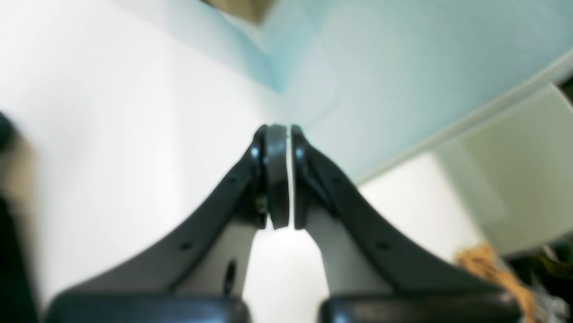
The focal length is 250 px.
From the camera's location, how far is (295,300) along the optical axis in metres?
0.213

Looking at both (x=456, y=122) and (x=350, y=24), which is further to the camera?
(x=350, y=24)

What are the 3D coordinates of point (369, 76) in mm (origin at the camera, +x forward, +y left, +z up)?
(279, -93, 98)

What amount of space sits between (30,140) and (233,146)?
148 mm

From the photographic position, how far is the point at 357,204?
72mm

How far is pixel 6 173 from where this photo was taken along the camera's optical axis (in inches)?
4.99

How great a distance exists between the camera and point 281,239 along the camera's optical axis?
23.7 centimetres

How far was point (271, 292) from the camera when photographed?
20.0 centimetres

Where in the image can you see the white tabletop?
[112, 135]

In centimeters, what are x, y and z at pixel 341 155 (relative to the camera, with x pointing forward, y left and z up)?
(29.3, -6.5, 0.8)

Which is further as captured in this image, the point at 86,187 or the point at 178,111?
the point at 178,111

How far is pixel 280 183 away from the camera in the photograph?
0.096m

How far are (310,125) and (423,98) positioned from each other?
0.138m

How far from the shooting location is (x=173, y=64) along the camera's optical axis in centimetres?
25.3

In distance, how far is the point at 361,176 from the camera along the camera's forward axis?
273 millimetres

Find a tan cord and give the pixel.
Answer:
(488,264)

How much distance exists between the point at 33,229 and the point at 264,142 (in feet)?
0.426

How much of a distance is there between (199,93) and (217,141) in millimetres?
59
